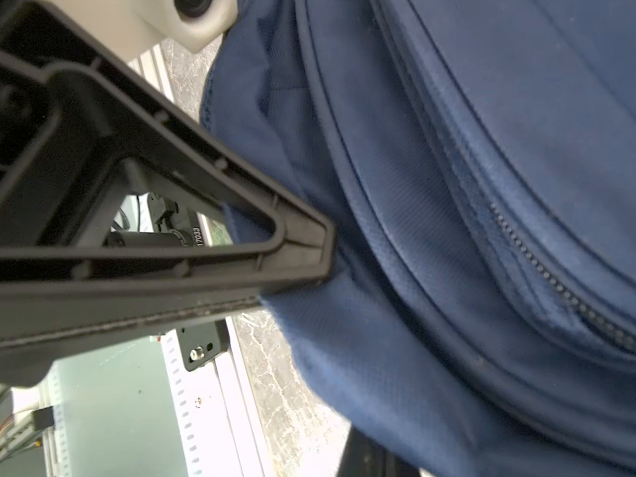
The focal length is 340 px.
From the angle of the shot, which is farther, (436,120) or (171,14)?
(171,14)

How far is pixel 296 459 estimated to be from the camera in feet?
0.93

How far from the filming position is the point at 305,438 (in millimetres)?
276

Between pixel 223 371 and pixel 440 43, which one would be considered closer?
pixel 440 43

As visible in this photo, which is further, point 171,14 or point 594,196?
point 171,14

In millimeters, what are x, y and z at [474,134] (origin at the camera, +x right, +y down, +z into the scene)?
(37, -23, 76)

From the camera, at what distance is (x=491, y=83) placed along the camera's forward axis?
7.9 cm

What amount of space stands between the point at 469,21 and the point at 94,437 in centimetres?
68.8

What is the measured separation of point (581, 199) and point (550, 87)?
0.03 metres

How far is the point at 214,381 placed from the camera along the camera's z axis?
0.36 meters

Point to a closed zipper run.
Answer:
(564, 292)

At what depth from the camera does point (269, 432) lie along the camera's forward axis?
0.30m

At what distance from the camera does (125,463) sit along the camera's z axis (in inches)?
19.26

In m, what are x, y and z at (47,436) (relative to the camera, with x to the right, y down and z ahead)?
(-0.476, 0.334, 0.684)

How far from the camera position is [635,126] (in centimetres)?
6.5

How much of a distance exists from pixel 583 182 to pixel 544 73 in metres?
0.03

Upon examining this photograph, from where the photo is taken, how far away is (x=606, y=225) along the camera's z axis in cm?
6.0
